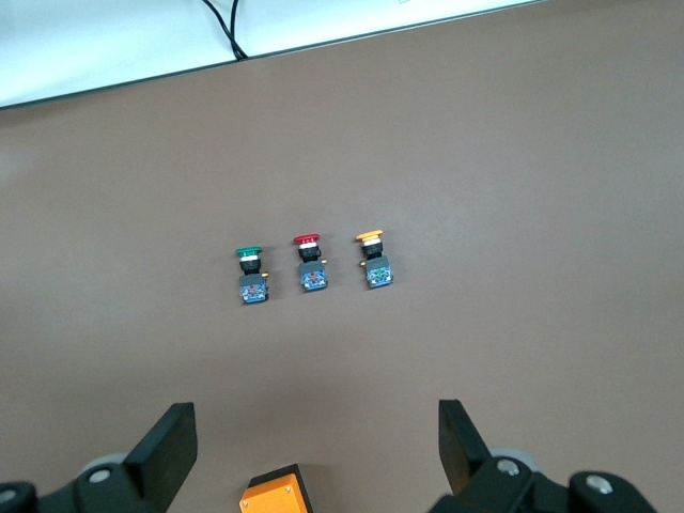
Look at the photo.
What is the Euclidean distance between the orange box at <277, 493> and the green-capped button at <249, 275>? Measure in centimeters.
roughly 28.7 cm

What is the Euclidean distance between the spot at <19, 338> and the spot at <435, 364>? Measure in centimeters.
roughly 61.3 cm

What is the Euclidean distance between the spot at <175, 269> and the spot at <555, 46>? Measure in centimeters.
roughly 65.3 cm

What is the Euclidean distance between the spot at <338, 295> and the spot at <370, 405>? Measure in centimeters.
roughly 16.4 cm

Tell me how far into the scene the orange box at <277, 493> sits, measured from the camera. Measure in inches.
roughly 20.8 in

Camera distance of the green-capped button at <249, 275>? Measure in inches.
roughly 22.8 in

